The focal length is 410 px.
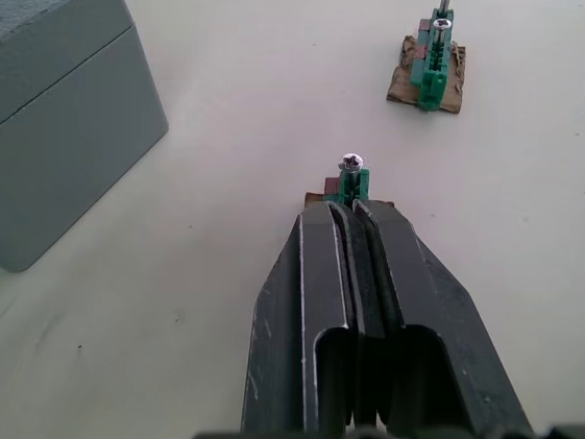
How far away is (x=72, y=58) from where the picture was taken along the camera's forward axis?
0.344 feet

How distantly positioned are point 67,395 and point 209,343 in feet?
0.115

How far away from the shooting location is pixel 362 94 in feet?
0.499

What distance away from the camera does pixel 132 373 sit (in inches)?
3.97

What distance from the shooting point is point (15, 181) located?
10.6 cm

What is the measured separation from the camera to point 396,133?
0.141 meters

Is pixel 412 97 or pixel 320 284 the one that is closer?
pixel 320 284

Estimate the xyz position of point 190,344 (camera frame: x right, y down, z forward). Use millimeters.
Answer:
(-25, 31, 104)

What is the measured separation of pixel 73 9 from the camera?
0.100 metres

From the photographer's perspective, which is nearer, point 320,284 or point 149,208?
point 320,284

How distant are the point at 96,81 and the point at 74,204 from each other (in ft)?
0.125

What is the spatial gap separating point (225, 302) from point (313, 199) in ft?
0.132

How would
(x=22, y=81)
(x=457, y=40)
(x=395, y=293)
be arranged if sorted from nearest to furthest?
(x=395, y=293) < (x=22, y=81) < (x=457, y=40)

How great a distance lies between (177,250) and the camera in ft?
0.391

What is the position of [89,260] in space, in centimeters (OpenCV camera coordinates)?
(-5.8, 1.2, 11.9)

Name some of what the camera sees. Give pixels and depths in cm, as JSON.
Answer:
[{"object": "green screw holder", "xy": [352, 177], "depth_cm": 11.2}]

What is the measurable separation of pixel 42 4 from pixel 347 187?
0.088 meters

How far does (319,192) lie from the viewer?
12.7 cm
